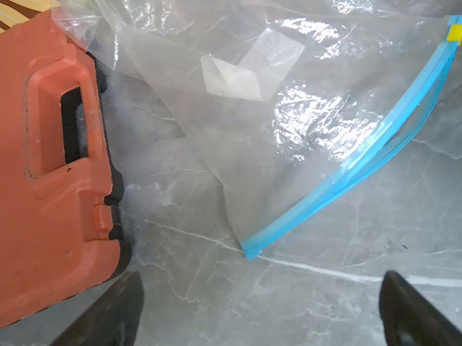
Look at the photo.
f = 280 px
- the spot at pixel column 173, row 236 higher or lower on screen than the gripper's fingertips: Higher.
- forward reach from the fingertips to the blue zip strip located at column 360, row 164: 0.103m.
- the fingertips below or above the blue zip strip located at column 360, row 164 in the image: Below.
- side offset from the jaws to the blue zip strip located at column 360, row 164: 0.072m right.
